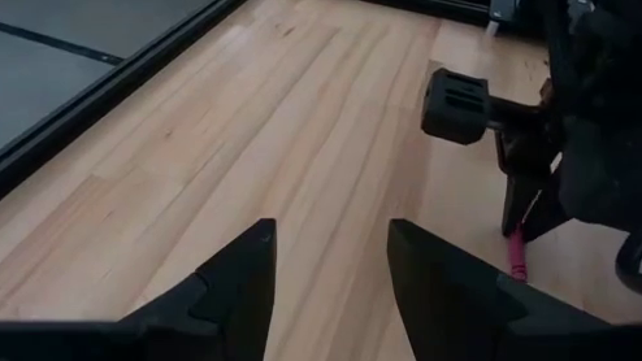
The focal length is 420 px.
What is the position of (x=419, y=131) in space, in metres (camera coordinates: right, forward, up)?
(0.087, 0.379, 0.044)

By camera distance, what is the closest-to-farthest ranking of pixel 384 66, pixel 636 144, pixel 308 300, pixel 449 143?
pixel 636 144 < pixel 308 300 < pixel 449 143 < pixel 384 66

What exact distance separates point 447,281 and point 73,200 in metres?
0.29

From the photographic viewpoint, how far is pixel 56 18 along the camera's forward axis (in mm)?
2161

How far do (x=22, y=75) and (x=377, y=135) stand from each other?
2021 millimetres

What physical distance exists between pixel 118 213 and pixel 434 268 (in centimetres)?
26.2

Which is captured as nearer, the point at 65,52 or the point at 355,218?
the point at 355,218

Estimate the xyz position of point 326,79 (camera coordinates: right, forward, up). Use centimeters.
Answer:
(0.6, 42.7, 10.3)

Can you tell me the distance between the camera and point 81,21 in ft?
7.09

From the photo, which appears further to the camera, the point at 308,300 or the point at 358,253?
the point at 358,253

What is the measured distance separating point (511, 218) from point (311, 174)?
145 millimetres

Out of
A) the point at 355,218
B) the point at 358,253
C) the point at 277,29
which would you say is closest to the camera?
the point at 358,253

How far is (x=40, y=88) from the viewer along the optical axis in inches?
68.25

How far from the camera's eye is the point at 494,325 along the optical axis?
6.3cm

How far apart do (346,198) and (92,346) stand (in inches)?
11.23

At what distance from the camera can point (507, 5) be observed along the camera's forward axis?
21.19 inches

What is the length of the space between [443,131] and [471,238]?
96mm

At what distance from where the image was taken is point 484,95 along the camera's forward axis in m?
0.26

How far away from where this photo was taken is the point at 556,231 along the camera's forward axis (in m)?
0.31

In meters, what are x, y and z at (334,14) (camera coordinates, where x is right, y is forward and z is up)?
(0.017, 0.534, 0.213)

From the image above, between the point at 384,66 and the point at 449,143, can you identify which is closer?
the point at 449,143

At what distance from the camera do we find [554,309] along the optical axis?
6.4cm

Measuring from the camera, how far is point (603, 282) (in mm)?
285
